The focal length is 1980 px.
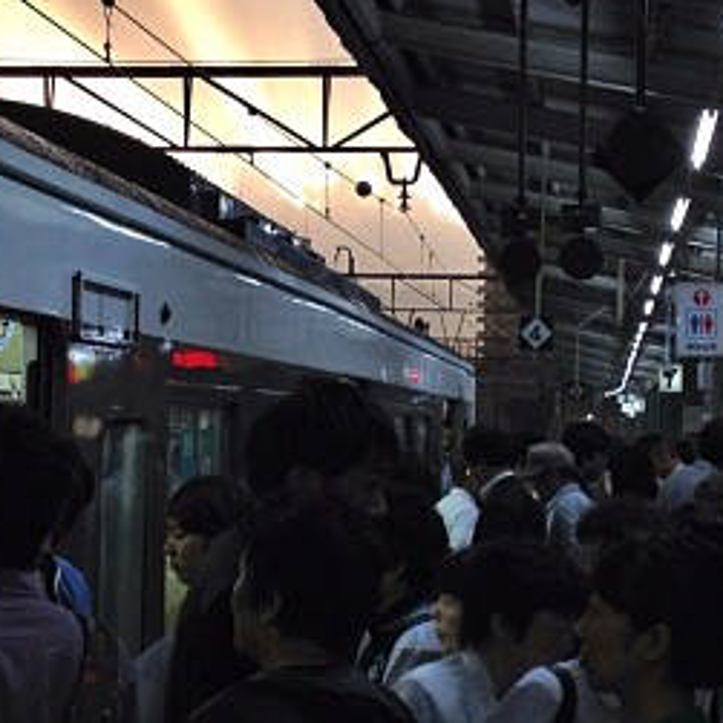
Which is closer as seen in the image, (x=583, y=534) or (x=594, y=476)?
(x=583, y=534)

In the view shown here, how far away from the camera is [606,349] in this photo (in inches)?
1912

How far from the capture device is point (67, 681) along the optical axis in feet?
8.89

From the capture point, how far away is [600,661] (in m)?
2.79

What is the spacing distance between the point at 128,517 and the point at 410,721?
2612 millimetres

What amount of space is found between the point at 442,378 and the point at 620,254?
10370mm

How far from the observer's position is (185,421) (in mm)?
6224

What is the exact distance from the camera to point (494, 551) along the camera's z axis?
374cm

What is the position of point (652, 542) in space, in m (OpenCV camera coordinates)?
(0.40, 0.25, 2.79)

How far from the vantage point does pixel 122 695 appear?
9.13ft

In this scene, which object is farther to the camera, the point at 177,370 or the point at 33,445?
the point at 177,370

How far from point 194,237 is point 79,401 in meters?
1.66

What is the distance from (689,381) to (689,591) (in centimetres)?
2851

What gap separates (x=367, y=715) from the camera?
2659 mm

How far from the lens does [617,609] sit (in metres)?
2.79

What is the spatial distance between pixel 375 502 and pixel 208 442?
2.72m

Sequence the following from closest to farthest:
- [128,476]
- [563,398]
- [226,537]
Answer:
[226,537], [128,476], [563,398]

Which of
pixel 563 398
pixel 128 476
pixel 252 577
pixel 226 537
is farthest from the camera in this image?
pixel 563 398

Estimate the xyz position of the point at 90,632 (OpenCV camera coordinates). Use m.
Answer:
(-0.38, 0.38, 2.79)

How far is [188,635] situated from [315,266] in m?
6.49

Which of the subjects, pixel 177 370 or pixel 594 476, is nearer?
pixel 177 370

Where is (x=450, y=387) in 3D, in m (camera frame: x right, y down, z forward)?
(0.77, 0.22, 17.26)

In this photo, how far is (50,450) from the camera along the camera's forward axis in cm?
280
